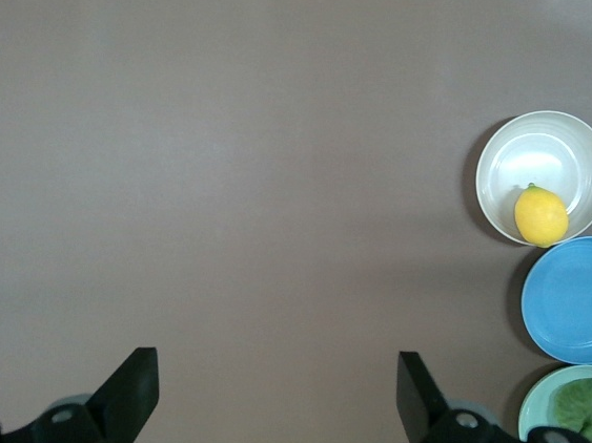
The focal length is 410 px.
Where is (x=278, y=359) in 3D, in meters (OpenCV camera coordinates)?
(-0.028, 0.217, 0.642)

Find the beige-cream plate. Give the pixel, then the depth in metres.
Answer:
[543,151], 0.600 metres

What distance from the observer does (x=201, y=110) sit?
0.610 metres

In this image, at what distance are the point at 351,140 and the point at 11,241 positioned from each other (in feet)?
1.797

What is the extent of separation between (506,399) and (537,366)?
7.2cm

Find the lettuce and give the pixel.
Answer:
[589,406]

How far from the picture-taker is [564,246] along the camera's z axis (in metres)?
0.607

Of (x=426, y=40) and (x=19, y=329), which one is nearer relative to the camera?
(x=426, y=40)

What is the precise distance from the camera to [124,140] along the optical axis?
0.617 m

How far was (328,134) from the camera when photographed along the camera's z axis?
1.999ft

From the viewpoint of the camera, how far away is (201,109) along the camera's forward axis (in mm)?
610

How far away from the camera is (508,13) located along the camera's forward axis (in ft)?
1.927

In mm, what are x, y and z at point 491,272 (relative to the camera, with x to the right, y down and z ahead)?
(303, 79, 623)

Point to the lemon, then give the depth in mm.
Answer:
[541, 215], 556 mm

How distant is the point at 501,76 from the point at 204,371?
641mm

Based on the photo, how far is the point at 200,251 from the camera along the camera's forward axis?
63.0 centimetres

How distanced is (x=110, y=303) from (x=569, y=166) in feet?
2.406

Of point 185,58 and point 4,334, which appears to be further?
point 4,334

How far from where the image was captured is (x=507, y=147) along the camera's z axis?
600mm
